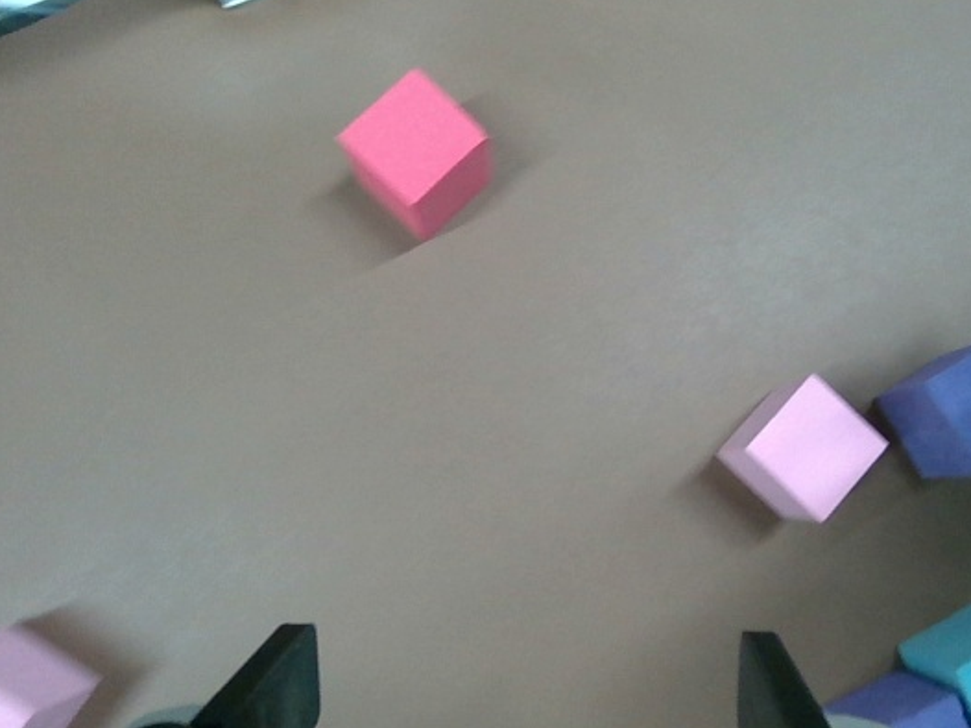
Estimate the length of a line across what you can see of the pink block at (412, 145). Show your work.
Physical span ≈ 7.8 cm
Edge pixels: (374, 104), (465, 203)
Span in the image = sqrt((465 - 374)^2 + (203 - 104)^2) = 134 px
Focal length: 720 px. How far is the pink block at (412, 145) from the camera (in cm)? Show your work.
Depth = focal length * physical span / span in the image = 720 * 7.8 / 134 = 41.9 cm
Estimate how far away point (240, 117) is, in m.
0.46
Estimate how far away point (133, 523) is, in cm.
42.4
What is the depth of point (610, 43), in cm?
48.5
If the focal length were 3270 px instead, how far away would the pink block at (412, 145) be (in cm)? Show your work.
Depth = focal length * physical span / span in the image = 3270 * 7.8 / 134 = 190.3 cm
